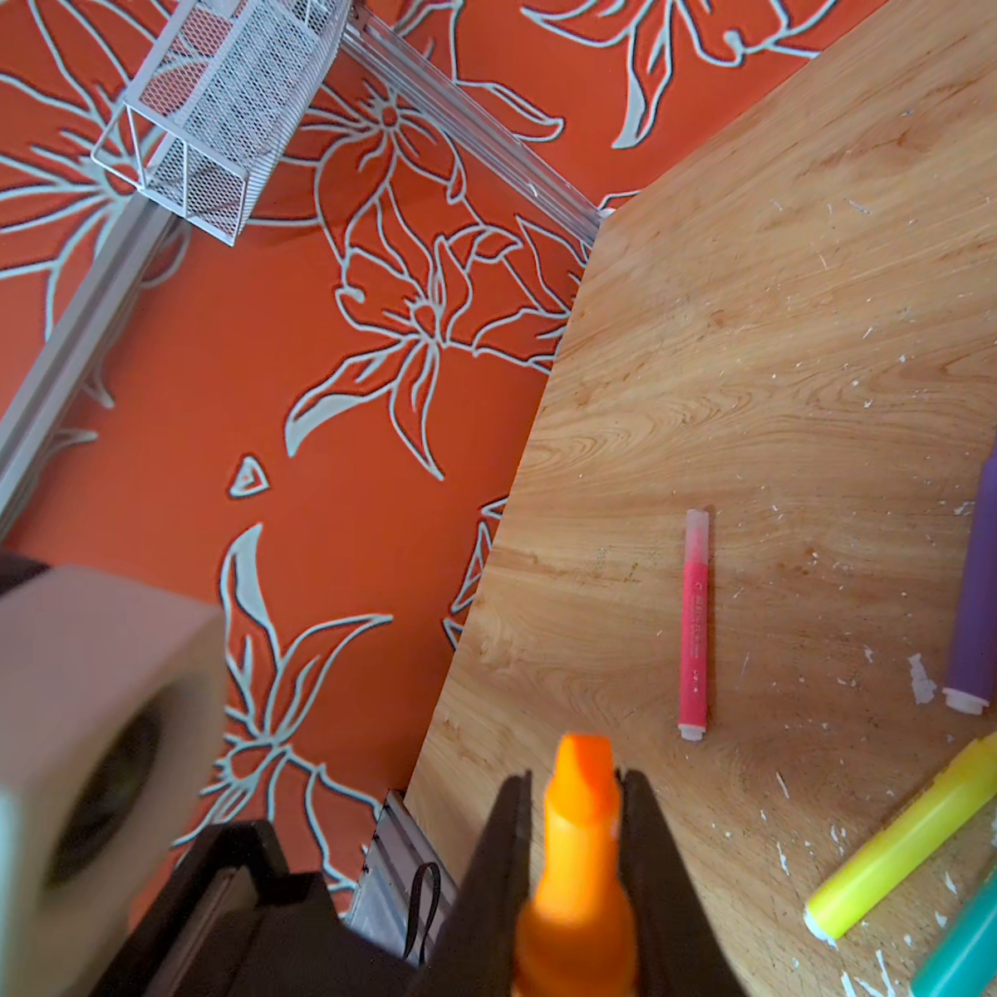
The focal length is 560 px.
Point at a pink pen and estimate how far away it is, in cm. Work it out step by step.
Position in the image: (694, 623)
Opposite edges: (692, 741), (698, 508)
Apparent span = √((698 - 692)² + (741 - 508)²) = 233 px
Actual span ≈ 13.6 cm
Distance from the camera = focal length × actual span / apparent span = 560 × 13.6 / 233 = 32.7 cm
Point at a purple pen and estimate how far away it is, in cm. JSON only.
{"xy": [987, 562], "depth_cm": 22.6}
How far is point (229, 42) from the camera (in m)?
0.459
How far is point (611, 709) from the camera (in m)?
0.386
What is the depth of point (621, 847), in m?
0.077
